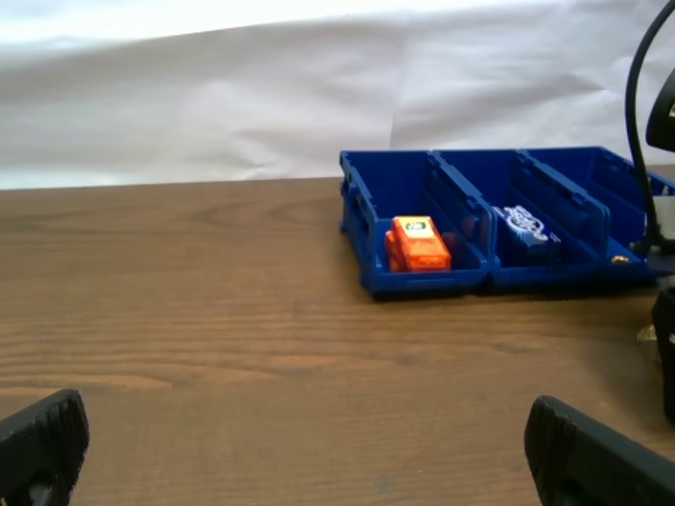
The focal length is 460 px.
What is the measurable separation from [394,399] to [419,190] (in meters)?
0.264

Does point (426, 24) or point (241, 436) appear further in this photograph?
point (426, 24)

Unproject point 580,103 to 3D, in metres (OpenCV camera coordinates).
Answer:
(0.325, -0.202, 0.643)

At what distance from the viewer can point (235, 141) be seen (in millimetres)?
572

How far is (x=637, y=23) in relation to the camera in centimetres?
59.9

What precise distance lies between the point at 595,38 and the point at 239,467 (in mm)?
642

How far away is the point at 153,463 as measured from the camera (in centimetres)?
25.6

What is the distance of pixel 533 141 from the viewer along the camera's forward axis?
0.661 metres

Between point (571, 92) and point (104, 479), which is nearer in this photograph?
point (104, 479)

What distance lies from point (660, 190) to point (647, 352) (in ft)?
0.547

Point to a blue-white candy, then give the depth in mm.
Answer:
(525, 224), 434 mm

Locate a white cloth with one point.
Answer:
[138, 85]

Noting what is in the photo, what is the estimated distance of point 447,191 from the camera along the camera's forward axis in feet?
1.451

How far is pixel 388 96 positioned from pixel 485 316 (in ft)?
1.049

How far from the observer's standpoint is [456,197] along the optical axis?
16.77 inches

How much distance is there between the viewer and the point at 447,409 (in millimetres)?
308

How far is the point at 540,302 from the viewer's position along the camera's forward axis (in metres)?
0.415

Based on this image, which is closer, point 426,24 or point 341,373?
point 341,373

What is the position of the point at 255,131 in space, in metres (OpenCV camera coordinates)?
(-0.105, -0.154, 0.570)
